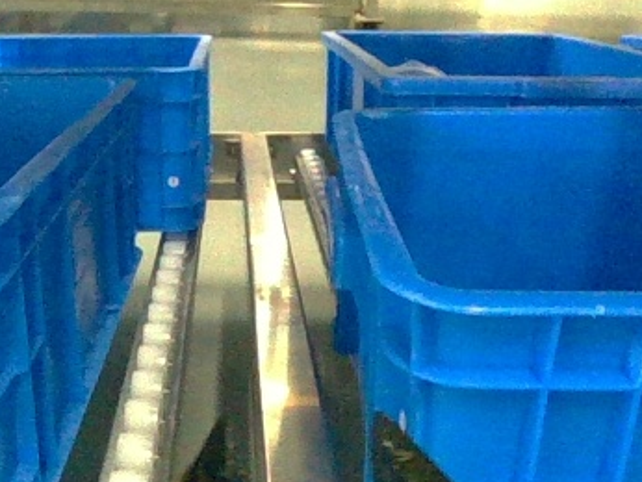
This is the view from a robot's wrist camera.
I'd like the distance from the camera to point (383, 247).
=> 28 centimetres
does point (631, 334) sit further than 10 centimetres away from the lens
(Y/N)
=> Y
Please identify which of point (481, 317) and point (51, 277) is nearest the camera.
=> point (481, 317)
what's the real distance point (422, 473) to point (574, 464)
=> 19 centimetres
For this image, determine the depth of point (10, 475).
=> 32 centimetres
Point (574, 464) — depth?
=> 26 centimetres
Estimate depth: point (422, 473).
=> 9 centimetres
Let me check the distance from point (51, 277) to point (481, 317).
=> 23 centimetres
